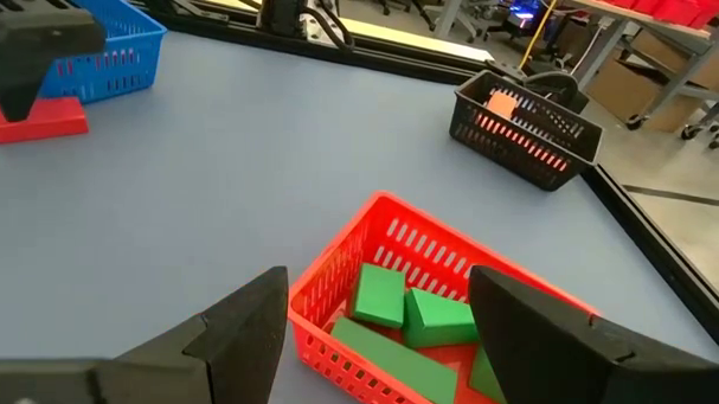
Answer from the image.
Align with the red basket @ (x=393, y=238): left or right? right
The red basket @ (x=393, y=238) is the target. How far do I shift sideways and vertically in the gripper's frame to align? right 0.024m and down 0.049m
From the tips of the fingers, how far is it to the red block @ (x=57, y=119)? 0.295m
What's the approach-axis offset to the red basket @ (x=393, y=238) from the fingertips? 0.138m
